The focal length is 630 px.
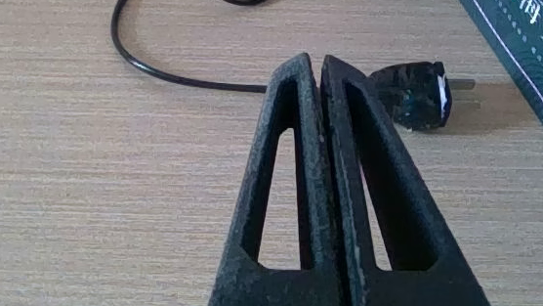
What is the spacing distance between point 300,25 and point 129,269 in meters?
0.154

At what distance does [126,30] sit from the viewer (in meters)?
0.321

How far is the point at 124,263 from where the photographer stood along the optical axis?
0.785 ft

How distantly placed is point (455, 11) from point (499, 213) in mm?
124

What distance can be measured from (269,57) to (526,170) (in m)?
0.128

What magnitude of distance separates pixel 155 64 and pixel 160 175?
69 mm

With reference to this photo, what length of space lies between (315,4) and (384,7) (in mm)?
36

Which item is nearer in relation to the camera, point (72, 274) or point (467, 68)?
point (72, 274)

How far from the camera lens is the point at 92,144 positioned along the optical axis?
27.4 centimetres

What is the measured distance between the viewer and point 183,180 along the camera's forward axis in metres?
0.262

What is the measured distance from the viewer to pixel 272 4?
335 millimetres

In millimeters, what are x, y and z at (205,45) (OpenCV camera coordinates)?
(-33, -54, 315)

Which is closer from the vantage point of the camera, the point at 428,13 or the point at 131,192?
the point at 131,192

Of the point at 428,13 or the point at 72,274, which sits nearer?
the point at 72,274

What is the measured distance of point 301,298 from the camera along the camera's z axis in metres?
0.078

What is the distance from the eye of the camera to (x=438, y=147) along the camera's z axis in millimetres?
278

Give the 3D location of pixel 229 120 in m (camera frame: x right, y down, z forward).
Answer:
(-0.019, -0.015, 0.283)

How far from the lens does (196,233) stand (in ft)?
0.812

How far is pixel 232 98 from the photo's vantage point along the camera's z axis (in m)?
0.293

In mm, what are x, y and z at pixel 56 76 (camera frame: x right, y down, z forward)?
(-103, -36, 300)

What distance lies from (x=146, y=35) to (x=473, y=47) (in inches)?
6.49
